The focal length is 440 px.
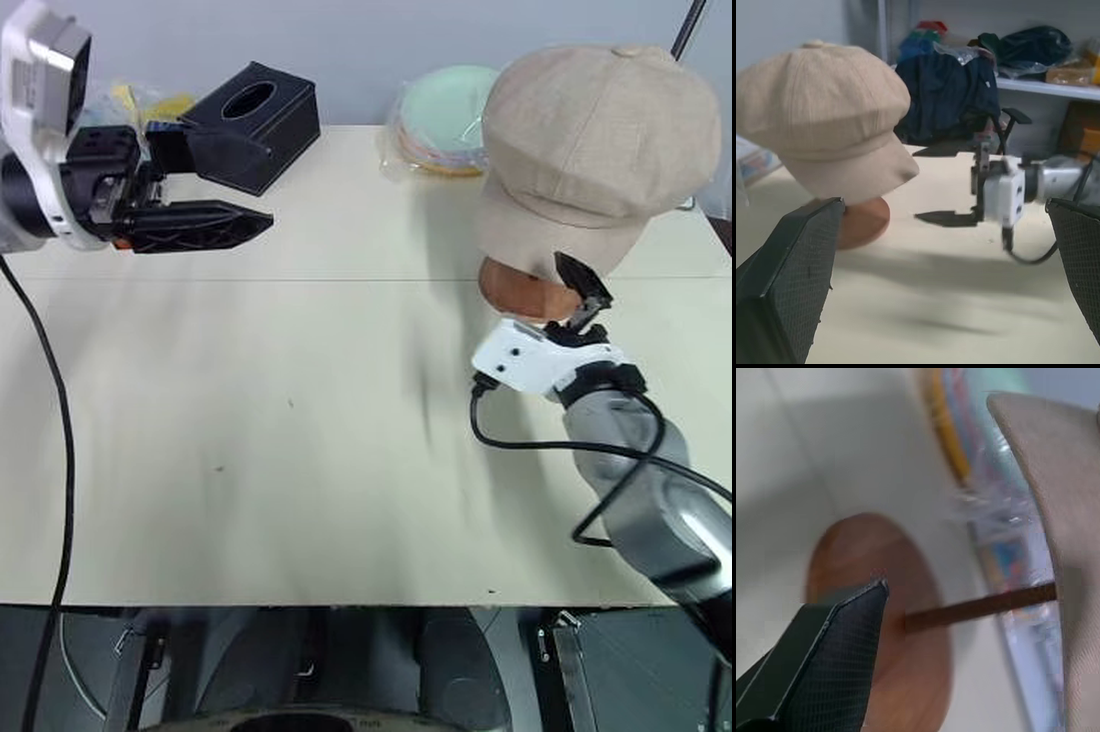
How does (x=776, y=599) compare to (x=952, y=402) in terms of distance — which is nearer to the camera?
(x=776, y=599)

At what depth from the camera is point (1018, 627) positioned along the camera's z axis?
45.4cm

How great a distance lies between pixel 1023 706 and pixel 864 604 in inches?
16.21

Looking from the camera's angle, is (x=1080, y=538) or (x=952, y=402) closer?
(x=1080, y=538)

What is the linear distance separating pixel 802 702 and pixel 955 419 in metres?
0.370

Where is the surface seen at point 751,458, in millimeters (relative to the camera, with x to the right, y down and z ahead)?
(-73, -40, 203)

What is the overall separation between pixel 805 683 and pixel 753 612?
0.118m

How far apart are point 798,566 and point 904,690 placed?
0.098m

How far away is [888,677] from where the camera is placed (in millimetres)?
241

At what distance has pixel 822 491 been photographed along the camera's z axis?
24.5 centimetres

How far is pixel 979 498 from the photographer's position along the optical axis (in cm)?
40.8

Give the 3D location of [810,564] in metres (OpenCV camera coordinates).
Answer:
(-0.051, 0.007, 0.217)

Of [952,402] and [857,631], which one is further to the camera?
[952,402]

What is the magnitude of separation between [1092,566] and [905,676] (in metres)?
0.145

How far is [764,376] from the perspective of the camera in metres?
0.228

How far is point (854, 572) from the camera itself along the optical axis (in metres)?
0.241

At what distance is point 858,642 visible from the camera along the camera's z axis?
85mm

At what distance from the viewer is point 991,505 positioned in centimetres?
40.6

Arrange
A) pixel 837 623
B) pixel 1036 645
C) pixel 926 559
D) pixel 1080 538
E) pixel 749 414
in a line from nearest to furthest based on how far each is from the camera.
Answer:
pixel 837 623
pixel 1080 538
pixel 749 414
pixel 926 559
pixel 1036 645

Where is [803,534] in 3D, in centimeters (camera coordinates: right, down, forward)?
(-5.5, -0.7, 21.9)

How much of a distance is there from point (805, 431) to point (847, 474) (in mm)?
37

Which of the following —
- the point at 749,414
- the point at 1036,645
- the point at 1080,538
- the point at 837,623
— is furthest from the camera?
the point at 1036,645

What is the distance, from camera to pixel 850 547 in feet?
0.807
